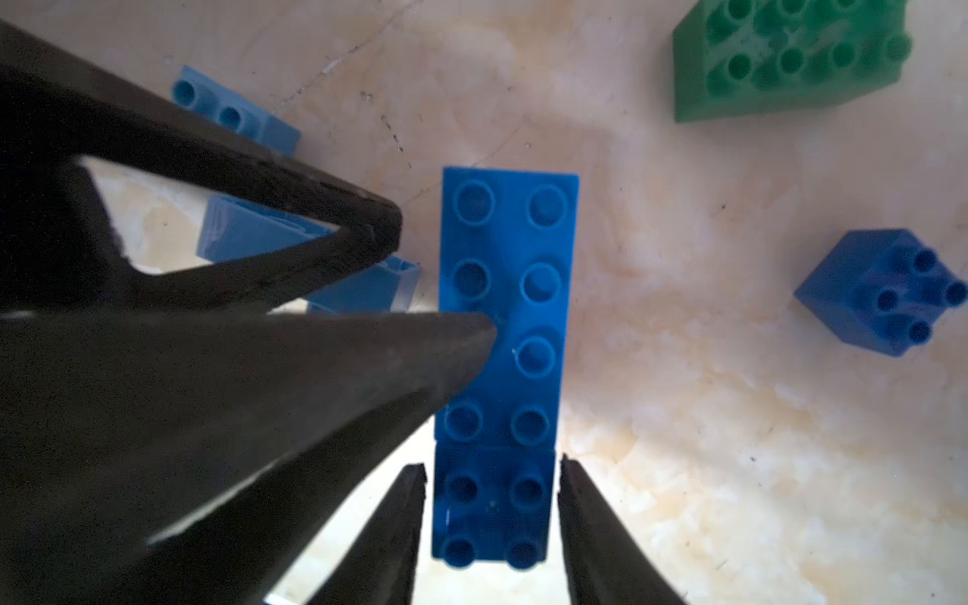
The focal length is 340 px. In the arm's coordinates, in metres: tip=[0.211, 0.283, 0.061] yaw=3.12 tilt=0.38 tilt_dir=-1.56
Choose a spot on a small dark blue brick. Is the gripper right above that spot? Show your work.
Small dark blue brick: pixel (492, 513)
Spot straight below the gripper: (488, 491)
Gap right in the image: about 0.001 m
Gap up in the image: about 0.001 m
Image right, in the arm's axes = (cos(yaw), sin(yaw)) = (cos(3.12), sin(3.12)) = (-1.000, 0.022)
Image up, in the arm's axes = (-sin(yaw), cos(yaw)) = (-0.022, -1.000)
Move = gap right * image right + gap up * image up = 0.001 * (-1.000, 0.022) + 0.001 * (-0.022, -1.000) = (-0.001, -0.001) m
Target = tip + move = (0.211, 0.283) + (-0.001, -0.001) = (0.210, 0.282) m
Length of the move = sqrt((-0.001)^2 + (-0.001)^2) = 0.001 m
Lined up (within 0.02 m)? 0.001 < 0.02, so yes
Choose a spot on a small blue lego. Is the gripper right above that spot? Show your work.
Small blue lego: pixel (885, 293)
Spot straight below the gripper: (488, 491)
Gap right in the image: about 0.140 m
Gap up in the image: about 0.051 m
Image right, in the arm's axes = (cos(yaw), sin(yaw)) = (cos(3.12), sin(3.12)) = (-1.000, 0.022)
Image up, in the arm's axes = (-sin(yaw), cos(yaw)) = (-0.022, -1.000)
Move = gap right * image right + gap up * image up = 0.140 * (-1.000, 0.022) + 0.051 * (-0.022, -1.000) = (-0.141, -0.048) m
Target = tip + move = (0.211, 0.283) + (-0.141, -0.048) = (0.070, 0.235) m
Length of the move = sqrt((-0.141)^2 + (-0.048)^2) = 0.149 m
Lined up (within 0.02 m)? 0.149 >= 0.02, so no
